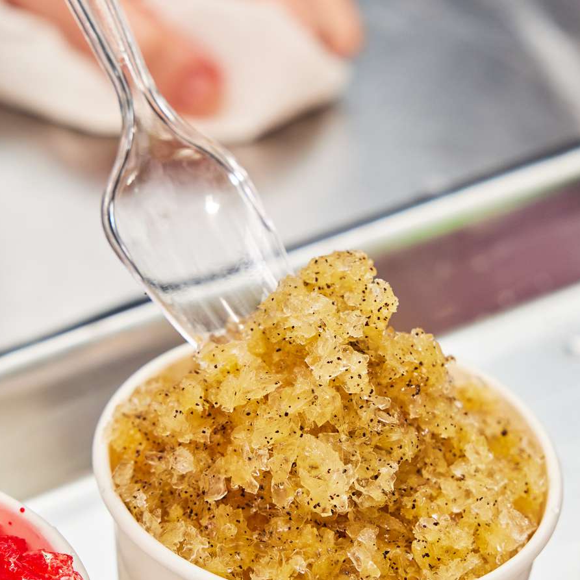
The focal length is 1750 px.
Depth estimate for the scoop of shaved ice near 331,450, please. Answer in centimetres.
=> 34.3
